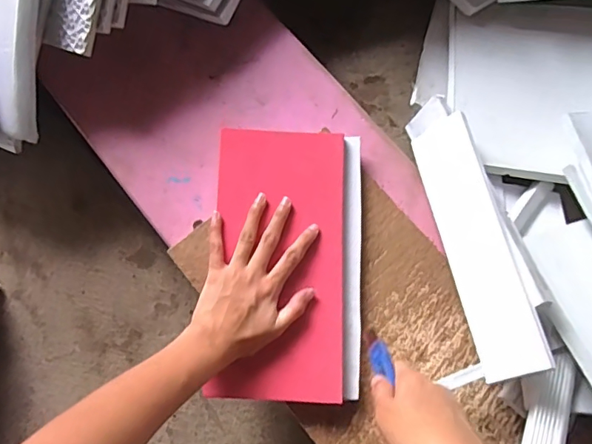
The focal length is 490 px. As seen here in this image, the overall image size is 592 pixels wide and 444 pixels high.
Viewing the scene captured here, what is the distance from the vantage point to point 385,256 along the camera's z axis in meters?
0.53

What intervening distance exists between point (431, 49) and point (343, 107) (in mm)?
154

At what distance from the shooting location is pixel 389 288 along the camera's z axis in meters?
0.52

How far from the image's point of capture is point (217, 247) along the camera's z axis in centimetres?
48.3

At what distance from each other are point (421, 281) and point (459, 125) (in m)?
0.17

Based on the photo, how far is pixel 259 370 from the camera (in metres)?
0.47

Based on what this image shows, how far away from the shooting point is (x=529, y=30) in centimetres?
59.6

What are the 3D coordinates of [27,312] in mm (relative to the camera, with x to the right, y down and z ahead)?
(-318, 108, 558)

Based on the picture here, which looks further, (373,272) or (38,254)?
(38,254)

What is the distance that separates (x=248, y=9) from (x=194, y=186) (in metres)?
0.23

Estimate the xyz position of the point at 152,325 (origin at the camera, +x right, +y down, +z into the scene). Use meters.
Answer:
(-0.170, 0.123, 0.568)

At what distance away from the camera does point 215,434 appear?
0.54m

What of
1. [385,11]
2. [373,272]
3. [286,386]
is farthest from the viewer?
[385,11]

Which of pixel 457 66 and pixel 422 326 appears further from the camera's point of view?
pixel 457 66

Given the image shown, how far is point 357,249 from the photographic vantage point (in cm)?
50.3

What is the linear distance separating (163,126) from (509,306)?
15.99 inches

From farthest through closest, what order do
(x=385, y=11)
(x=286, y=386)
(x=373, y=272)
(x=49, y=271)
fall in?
(x=385, y=11)
(x=49, y=271)
(x=373, y=272)
(x=286, y=386)

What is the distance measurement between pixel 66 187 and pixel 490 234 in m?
0.49

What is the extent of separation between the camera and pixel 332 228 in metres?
0.50

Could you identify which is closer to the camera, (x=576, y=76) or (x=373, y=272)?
(x=373, y=272)

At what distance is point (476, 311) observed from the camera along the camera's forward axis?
0.47 meters

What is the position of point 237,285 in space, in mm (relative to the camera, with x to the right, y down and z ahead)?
(-56, 60, 461)

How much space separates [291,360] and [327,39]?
42.8cm
